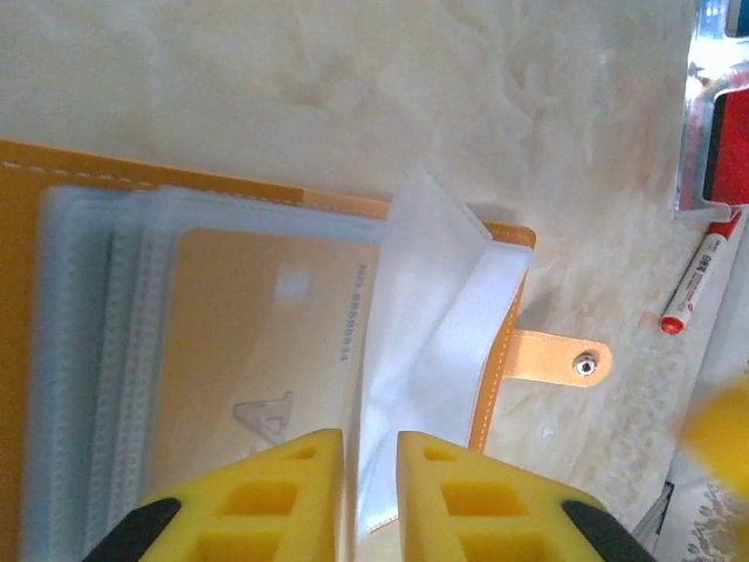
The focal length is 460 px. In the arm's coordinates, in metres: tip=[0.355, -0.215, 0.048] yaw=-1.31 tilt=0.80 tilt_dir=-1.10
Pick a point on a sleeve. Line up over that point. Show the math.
Sleeve: at (435, 293)
Where the gripper would land: (285, 397)
Offset right in the image ≈ 0.050 m
Offset up in the image ≈ 0.017 m
Image right, in the arm's axes = (cos(yaw), sin(yaw)) = (cos(-1.31), sin(-1.31)) = (0.258, -0.966)
Image up, in the arm's axes = (-sin(yaw), cos(yaw)) = (0.966, 0.258)
Move = offset right · image right + offset up · image up = 0.050 · (0.258, -0.966) + 0.017 · (0.966, 0.258) = (0.029, -0.044) m
Goal = tip + move = (0.355, -0.215) + (0.029, -0.044) = (0.384, -0.259) m
Distance to move = √(0.029² + (-0.044)²) = 0.053 m
Lined up before the move (within 0.02 m)? 0.053 ≥ 0.02, so no
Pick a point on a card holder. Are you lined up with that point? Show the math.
Card holder: at (105, 175)
Where the gripper would land: (285, 397)
Offset right in the image ≈ -0.033 m
Offset up in the image ≈ 0.055 m
Image right, in the arm's axes = (cos(yaw), sin(yaw)) = (cos(-1.31), sin(-1.31)) = (0.258, -0.966)
Image up, in the arm's axes = (-sin(yaw), cos(yaw)) = (0.966, 0.258)
Move = offset right · image right + offset up · image up = -0.033 · (0.258, -0.966) + 0.055 · (0.966, 0.258) = (0.045, 0.046) m
Goal = tip + move = (0.355, -0.215) + (0.045, 0.046) = (0.400, -0.169) m
Distance to move = √(0.045² + 0.046²) = 0.064 m
Lined up (within 0.02 m)? 0.064 ≥ 0.02, so no
